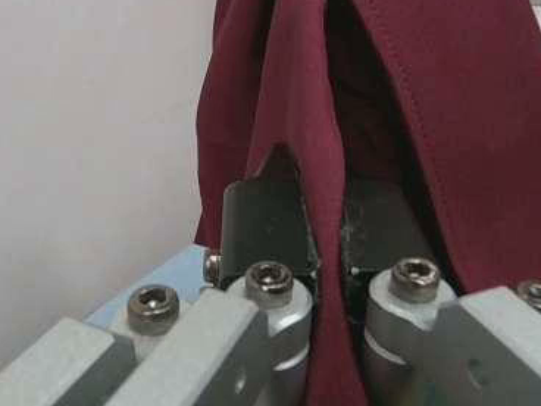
the spot at pixel column 474, row 86 distance from lens: 18.3 centimeters
the spot at pixel column 454, row 69 depth from viewpoint: 18.1 centimeters
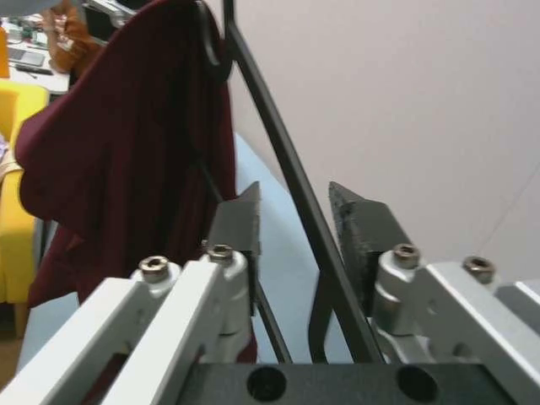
the spot at pixel column 13, row 210 distance from lens: 97.3 centimeters
